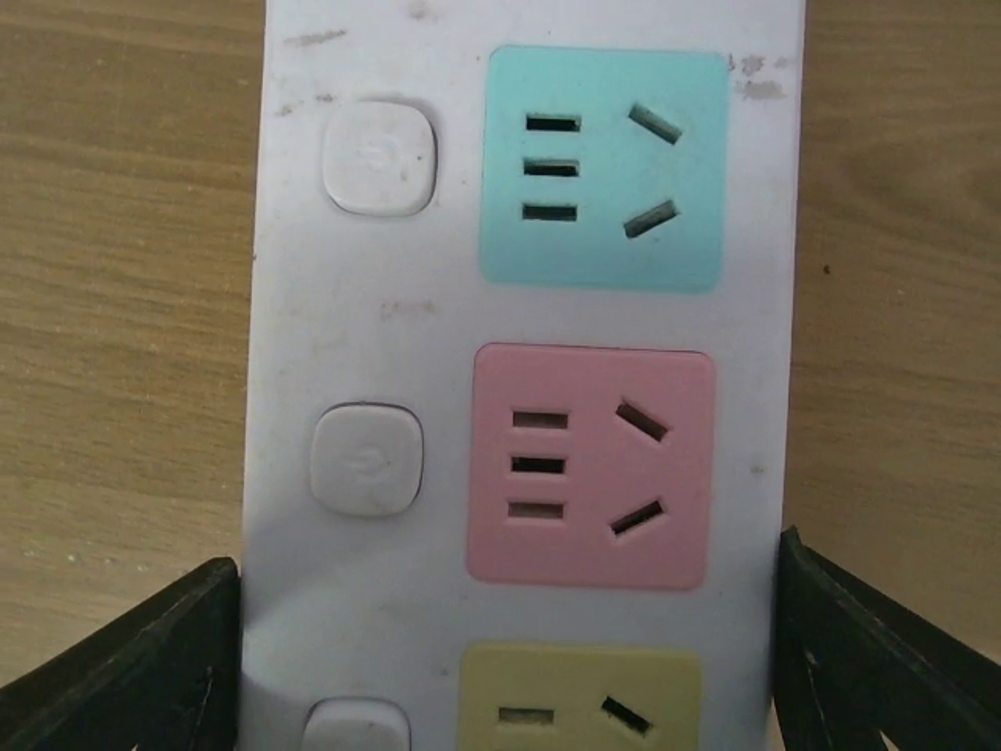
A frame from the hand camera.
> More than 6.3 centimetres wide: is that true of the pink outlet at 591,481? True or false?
false
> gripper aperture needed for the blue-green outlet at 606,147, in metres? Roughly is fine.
0.03 metres
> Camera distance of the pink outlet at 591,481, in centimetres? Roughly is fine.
8 centimetres
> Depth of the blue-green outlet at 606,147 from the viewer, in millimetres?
83 millimetres
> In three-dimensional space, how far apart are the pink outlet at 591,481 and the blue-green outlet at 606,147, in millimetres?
45 millimetres
